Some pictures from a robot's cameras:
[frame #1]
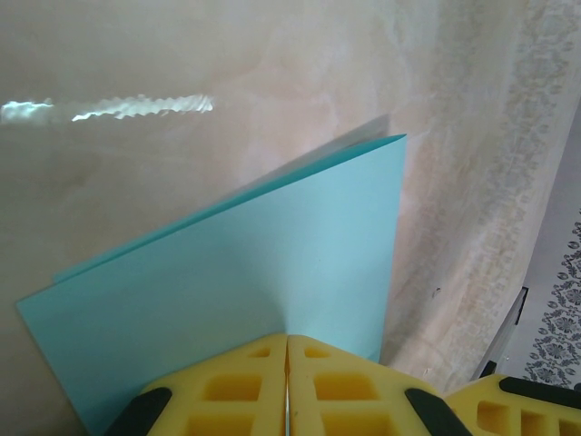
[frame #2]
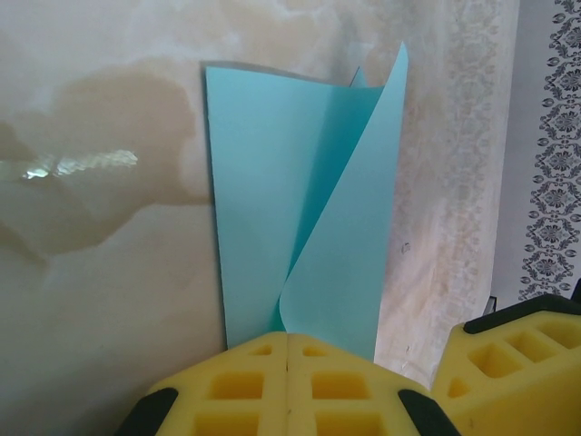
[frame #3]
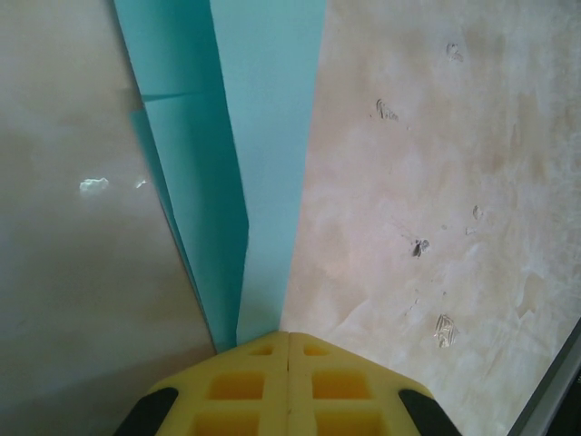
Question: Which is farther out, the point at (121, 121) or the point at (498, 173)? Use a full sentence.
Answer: Between the point at (121, 121) and the point at (498, 173), the one lying at greater depth is the point at (498, 173).

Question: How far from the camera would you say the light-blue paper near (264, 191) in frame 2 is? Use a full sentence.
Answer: The light-blue paper near (264, 191) in frame 2 has a depth from the camera of 9.0 centimeters.

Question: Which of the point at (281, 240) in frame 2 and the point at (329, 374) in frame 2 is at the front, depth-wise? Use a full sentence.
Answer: Of the point at (281, 240) in frame 2 and the point at (329, 374) in frame 2, the one in front from the camera's view is the point at (329, 374) in frame 2.

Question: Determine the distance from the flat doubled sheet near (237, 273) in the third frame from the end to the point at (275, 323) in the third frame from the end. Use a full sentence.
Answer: Measured point to point, the flat doubled sheet near (237, 273) in the third frame from the end and the point at (275, 323) in the third frame from the end are 2.2 centimeters apart.

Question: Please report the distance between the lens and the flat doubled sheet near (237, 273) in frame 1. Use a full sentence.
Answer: The flat doubled sheet near (237, 273) in frame 1 appears at a camera distance of 7.5 centimeters.

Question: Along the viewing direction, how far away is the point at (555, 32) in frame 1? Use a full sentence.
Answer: Seen from the camera, the point at (555, 32) in frame 1 lies at a depth of 24.2 centimeters.

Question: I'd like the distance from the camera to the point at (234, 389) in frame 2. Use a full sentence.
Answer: Along the camera's viewing axis, the point at (234, 389) in frame 2 is 7.3 centimeters out.

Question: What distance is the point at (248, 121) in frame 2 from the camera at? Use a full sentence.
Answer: The point at (248, 121) in frame 2 lies at roughly 8.3 centimeters from the camera.

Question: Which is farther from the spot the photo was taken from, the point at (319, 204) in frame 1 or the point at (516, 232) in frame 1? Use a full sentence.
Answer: Measured from the camera, the farther of the point at (319, 204) in frame 1 and the point at (516, 232) in frame 1 is the point at (516, 232) in frame 1.

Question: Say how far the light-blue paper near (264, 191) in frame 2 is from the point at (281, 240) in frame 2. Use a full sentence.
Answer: Going straight from the light-blue paper near (264, 191) in frame 2 to the point at (281, 240) in frame 2 covers 1.4 centimeters.

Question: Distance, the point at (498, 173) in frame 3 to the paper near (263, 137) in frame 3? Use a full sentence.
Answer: The paper near (263, 137) in frame 3 lies at a distance from the point at (498, 173) in frame 3 of about 14.7 centimeters.

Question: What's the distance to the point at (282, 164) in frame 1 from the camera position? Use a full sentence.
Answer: The camera is separated from the point at (282, 164) in frame 1 by 7.7 centimeters.

